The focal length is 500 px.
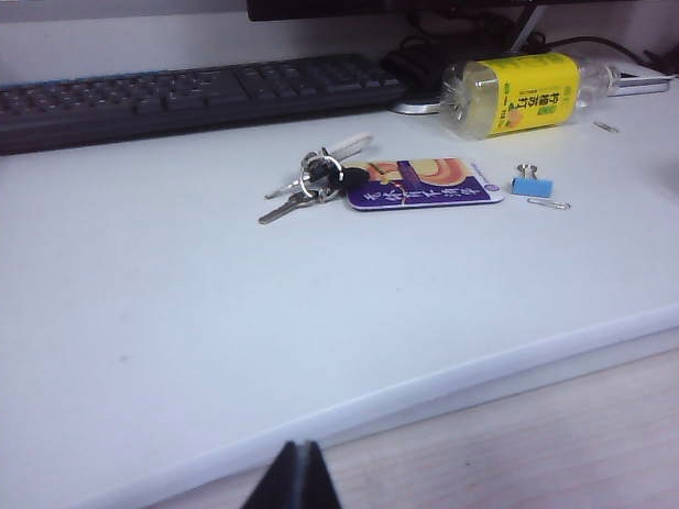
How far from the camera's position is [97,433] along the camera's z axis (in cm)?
19.9

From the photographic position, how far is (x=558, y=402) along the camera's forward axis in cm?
28.0

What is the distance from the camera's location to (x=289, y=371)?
22.4 cm

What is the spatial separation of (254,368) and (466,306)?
0.112 metres

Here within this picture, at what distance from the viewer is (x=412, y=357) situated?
23.0cm

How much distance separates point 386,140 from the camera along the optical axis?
0.437m

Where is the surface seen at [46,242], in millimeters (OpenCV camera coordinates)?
(-176, -7, 306)

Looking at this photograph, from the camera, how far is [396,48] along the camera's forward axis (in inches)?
23.44

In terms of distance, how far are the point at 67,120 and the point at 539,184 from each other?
0.368 meters

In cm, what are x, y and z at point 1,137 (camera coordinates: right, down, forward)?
(-26.2, -9.0, 39.5)

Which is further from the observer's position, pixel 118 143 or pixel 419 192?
pixel 118 143

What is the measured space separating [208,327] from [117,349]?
0.136 feet

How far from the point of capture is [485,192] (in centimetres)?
35.1

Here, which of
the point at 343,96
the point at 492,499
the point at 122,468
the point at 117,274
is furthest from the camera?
the point at 343,96

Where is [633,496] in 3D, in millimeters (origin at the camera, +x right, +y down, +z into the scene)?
(140, 115, 234)

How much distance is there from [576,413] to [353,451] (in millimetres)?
125

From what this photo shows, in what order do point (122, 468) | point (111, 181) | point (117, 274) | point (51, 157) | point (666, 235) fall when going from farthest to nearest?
1. point (51, 157)
2. point (111, 181)
3. point (666, 235)
4. point (117, 274)
5. point (122, 468)

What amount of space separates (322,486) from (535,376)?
0.212 metres

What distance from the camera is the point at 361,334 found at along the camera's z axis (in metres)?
0.242

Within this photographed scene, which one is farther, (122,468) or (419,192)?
(419,192)

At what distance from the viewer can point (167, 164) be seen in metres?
0.394

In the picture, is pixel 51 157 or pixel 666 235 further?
pixel 51 157

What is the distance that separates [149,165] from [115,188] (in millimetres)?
40
